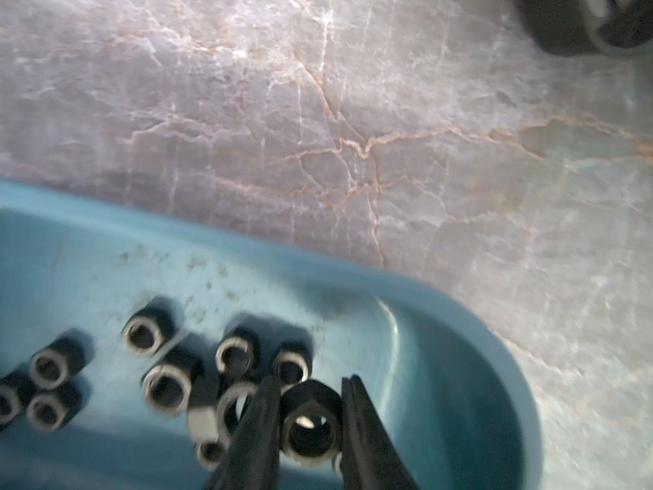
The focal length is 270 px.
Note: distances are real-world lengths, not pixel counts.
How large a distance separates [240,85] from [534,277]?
0.15 metres

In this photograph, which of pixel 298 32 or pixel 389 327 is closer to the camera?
pixel 298 32

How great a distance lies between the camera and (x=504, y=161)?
125 millimetres

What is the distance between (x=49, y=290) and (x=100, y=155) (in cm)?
6.5

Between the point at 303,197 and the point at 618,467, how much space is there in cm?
20.3

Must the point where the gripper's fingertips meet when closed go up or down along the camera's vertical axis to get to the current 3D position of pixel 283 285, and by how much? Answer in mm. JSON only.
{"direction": "up", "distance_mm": 32}

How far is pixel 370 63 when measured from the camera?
0.12 m

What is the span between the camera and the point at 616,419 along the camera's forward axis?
0.485 ft

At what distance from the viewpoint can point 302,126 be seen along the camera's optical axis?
0.385 ft

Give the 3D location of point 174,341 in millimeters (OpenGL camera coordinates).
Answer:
(-73, -43, -126)

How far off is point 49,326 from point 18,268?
29 millimetres

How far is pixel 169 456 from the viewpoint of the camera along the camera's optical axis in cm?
13.6

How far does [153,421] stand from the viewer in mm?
133

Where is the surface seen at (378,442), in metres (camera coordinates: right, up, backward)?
(0.013, -0.045, -0.070)

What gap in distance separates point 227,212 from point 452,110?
10.6cm

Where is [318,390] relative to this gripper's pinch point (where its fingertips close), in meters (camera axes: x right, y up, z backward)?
(0.004, 0.009, 0.014)

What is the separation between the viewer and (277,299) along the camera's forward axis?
0.13m

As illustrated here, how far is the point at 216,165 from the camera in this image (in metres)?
0.12

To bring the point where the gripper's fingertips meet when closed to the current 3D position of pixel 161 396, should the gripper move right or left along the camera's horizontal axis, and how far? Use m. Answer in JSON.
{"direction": "left", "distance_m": 0.069}

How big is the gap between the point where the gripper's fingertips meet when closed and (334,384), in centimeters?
4.3

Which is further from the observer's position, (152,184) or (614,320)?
(614,320)

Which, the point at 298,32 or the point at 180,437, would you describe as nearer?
the point at 298,32

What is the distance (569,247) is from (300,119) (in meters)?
0.13

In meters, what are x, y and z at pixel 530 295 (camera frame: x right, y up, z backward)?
(0.093, -0.021, -0.135)

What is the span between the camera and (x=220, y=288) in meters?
0.12
